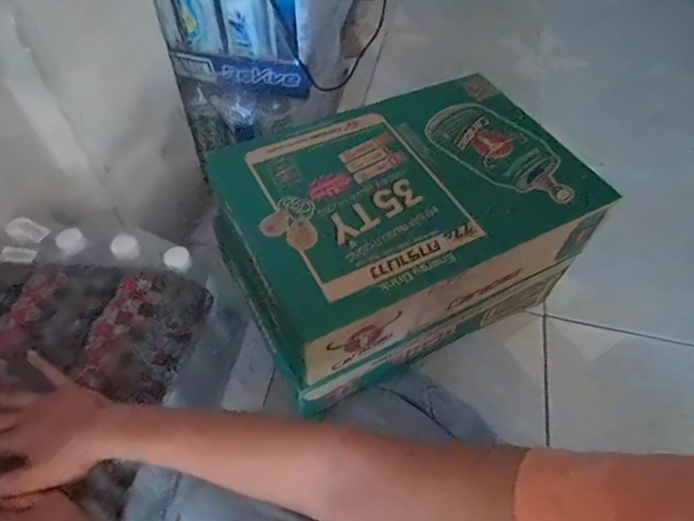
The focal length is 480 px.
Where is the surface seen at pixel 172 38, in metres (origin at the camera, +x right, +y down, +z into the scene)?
(-0.248, -0.316, 0.678)

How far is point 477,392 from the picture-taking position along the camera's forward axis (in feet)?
2.81

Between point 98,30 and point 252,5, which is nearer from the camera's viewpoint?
point 98,30

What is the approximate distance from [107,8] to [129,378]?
0.42 meters

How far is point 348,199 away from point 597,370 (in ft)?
1.82

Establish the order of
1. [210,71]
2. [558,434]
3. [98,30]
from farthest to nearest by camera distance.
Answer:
[558,434] → [210,71] → [98,30]

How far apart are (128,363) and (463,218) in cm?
37.4

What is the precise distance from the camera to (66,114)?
1.687 feet

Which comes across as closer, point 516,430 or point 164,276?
point 164,276

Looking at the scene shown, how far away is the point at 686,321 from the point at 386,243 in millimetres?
593

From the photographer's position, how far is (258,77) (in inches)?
27.35

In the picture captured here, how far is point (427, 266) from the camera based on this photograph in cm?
47.4

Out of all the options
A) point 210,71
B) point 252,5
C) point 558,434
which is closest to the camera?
point 252,5

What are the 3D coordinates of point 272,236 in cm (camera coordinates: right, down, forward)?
(-7.6, -2.5, 48.9)

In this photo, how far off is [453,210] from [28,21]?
0.46 m

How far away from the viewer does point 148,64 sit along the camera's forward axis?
0.64m

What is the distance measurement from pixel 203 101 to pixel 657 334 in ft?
2.68

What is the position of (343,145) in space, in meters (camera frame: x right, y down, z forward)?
(-0.004, -0.137, 0.565)

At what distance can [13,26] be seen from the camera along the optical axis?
0.44m

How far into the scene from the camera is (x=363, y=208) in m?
0.52

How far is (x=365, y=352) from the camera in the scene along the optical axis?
1.668 ft

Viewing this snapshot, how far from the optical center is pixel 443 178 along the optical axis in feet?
1.96

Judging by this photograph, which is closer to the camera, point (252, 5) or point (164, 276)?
point (164, 276)
